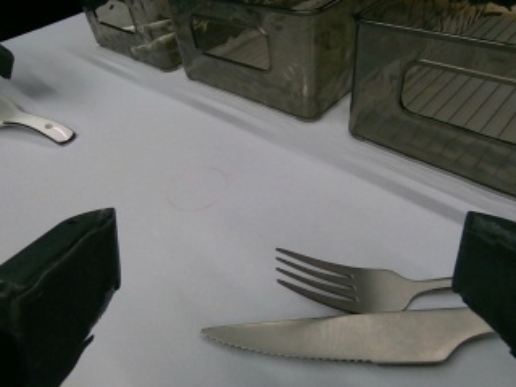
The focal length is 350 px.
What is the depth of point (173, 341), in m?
0.156
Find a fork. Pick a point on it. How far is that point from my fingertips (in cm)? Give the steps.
Where the fingertips would meet: at (276, 220), depth ≈ 11.2 cm
Fork: at (370, 291), depth ≈ 15.7 cm
Forward = object depth - fingertip depth = 15.7 - 11.2 = 4.5 cm
Right of the fingertips ≈ 4.6 cm
Down from the fingertips ≈ 3.5 cm
Straight-line distance = √(forward² + right² + down²) = √(4.5² + 4.6² + 3.5²) = 7.3 cm
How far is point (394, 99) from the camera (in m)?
0.199
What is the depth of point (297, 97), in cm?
24.5
